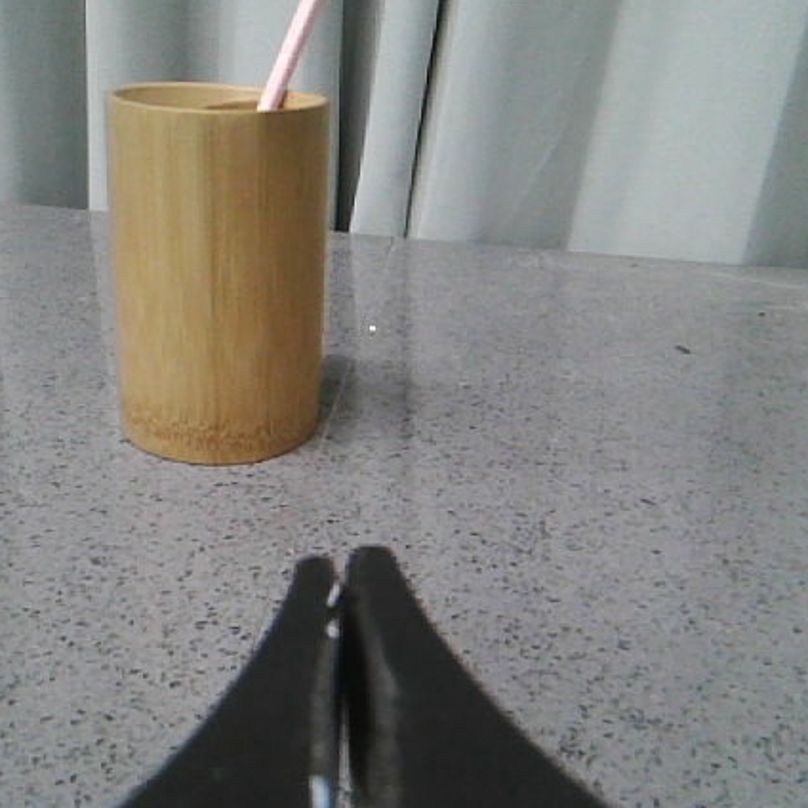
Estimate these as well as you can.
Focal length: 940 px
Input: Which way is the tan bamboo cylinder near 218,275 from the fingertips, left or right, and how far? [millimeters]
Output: From here, 45 mm left.
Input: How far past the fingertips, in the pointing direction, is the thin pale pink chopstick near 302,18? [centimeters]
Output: About 28.5 cm along the axis.
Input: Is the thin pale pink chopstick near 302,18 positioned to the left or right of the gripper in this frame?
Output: Left, I think.
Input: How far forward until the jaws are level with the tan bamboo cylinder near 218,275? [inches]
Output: 8.3 in forward.
